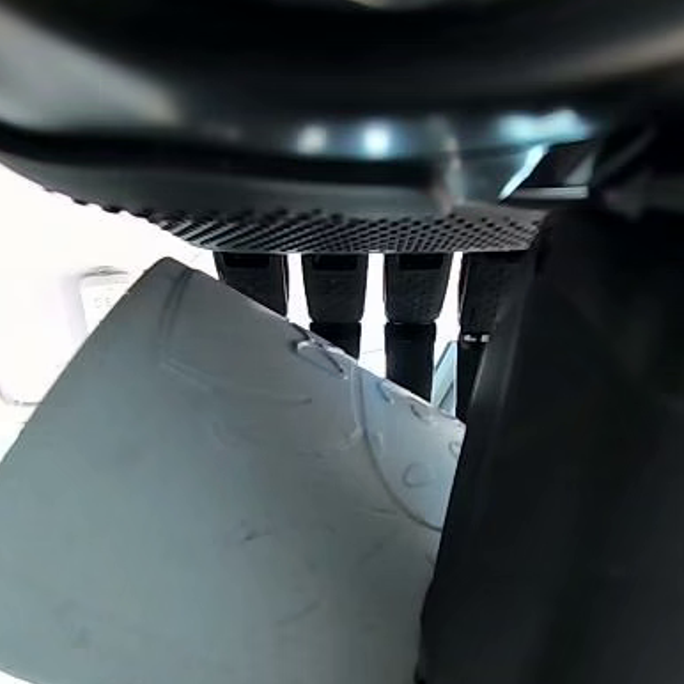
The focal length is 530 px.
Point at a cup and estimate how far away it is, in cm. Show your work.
Pixel: (201, 525)
Endpoints: (19, 436), (419, 610)
Apparent size = √((419 - 19)² + (610 - 436)²) = 436 px
True size ≈ 5.7 cm
Distance = focal length × true size / apparent size = 530 × 5.7 / 436 = 6.9 cm
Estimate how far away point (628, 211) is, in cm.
4.7
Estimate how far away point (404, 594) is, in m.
0.07
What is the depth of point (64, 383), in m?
0.07
